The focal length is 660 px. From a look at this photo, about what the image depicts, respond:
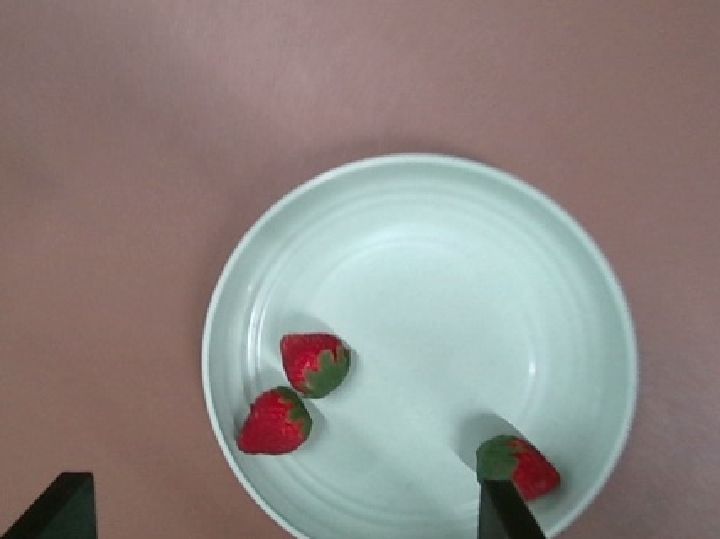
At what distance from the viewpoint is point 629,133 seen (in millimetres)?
306

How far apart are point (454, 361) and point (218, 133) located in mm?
162

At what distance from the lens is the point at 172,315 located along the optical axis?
33.7 cm

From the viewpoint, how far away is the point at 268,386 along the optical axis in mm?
326

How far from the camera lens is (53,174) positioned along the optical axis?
334 mm

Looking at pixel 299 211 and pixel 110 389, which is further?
pixel 110 389

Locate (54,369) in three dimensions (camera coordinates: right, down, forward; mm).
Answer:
(-166, 55, 346)

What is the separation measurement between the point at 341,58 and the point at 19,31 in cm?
16.9

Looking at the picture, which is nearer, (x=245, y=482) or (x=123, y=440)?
(x=245, y=482)

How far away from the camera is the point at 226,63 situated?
1.049ft

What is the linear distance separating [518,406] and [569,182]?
0.359 feet

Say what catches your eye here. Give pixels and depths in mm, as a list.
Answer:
- plate (459, 278): 316 mm

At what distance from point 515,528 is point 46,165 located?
0.994 feet

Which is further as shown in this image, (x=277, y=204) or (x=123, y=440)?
(x=123, y=440)

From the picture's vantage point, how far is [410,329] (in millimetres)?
321

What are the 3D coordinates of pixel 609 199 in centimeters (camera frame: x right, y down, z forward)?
(11.6, -3.3, 31.0)

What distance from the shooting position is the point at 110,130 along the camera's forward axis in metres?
0.33

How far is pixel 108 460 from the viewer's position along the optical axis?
0.35m
